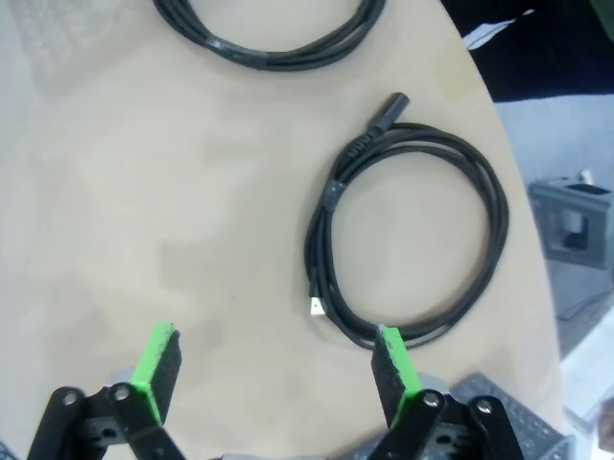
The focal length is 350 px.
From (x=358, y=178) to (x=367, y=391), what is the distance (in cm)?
17.5

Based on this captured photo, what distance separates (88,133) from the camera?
19.7 cm

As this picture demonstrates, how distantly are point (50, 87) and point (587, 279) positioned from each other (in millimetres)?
2059

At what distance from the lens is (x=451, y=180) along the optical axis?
248 mm

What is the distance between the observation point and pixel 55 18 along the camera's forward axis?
172 millimetres

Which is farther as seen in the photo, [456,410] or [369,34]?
[369,34]

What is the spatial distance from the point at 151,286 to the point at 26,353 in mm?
146

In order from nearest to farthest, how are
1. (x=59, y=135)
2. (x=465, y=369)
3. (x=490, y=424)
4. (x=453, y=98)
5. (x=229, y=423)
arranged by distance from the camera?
(x=490, y=424) < (x=59, y=135) < (x=453, y=98) < (x=229, y=423) < (x=465, y=369)

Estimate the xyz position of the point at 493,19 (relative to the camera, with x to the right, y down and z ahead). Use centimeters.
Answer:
(36.9, -43.2, 52.4)

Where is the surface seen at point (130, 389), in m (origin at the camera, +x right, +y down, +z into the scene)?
(-0.049, 0.043, 0.083)

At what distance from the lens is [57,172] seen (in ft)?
0.648

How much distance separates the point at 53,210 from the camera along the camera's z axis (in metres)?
0.202

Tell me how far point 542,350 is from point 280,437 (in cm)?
28.6

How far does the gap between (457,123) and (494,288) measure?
14.6 centimetres

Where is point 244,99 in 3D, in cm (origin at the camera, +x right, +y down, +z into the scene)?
(-4.1, -9.0, 21.2)

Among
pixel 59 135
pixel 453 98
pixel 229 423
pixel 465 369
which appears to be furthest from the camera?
pixel 465 369

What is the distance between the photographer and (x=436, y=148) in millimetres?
228

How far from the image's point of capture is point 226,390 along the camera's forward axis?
25.0cm

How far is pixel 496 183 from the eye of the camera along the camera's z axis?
24.3 cm

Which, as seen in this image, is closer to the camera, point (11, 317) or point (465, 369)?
point (11, 317)

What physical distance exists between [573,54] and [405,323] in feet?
1.473

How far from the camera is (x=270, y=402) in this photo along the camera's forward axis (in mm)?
258
